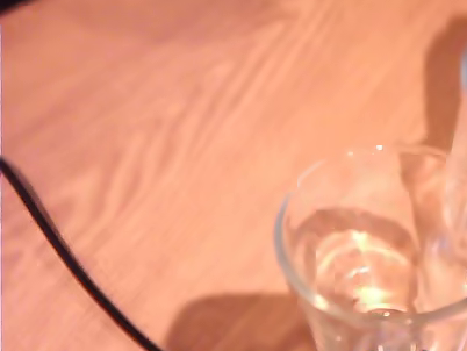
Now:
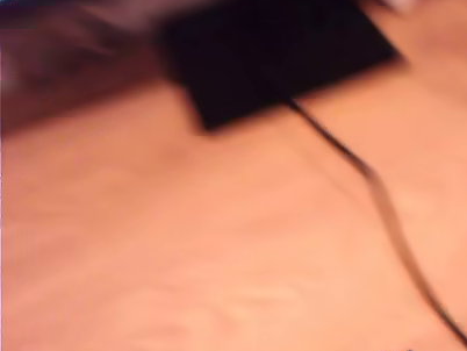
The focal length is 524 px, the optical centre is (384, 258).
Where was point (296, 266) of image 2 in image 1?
out of view
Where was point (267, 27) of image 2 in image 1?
out of view
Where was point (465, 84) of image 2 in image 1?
[136, 12]
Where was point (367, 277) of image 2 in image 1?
[32, 315]
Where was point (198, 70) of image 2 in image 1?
out of view
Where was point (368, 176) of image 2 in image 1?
[13, 165]
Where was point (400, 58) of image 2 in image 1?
out of view
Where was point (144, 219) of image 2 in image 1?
out of view
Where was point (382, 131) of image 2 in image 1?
[26, 97]
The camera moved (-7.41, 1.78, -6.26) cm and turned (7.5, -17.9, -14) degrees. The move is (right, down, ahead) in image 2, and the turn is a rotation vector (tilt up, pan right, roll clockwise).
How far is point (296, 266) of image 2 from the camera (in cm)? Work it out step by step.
Match in image 1: out of view, so can't triangulate
Depth ~ 34.4 cm
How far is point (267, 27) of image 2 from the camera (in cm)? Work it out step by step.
Match in image 1: out of view, so can't triangulate
Depth ~ 48.1 cm
